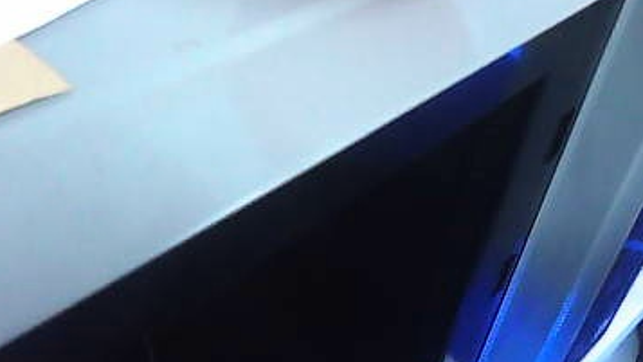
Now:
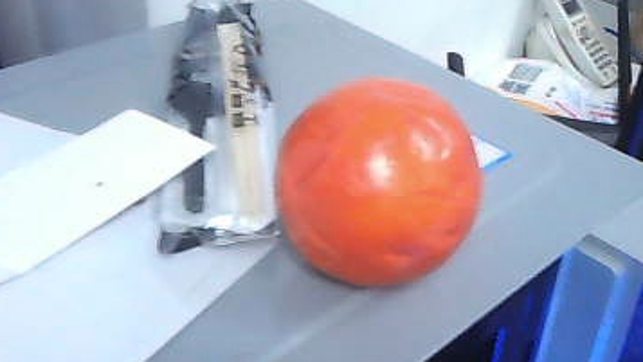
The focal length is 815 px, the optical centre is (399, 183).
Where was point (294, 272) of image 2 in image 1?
out of view
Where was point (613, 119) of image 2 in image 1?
out of view
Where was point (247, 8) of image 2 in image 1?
out of view
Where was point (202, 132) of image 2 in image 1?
out of view
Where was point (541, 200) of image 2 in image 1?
out of view
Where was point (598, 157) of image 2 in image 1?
out of view
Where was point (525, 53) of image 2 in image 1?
out of view
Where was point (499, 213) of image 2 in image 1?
out of view
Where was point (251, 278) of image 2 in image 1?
out of view
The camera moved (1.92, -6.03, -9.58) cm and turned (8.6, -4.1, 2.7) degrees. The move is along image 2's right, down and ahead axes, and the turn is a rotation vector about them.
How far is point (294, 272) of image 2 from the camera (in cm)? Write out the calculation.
In image 1: out of view, so can't triangulate
Estimated depth ≈ 31.7 cm
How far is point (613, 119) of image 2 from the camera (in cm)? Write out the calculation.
In image 1: out of view, so can't triangulate
Estimated depth ≈ 91.9 cm
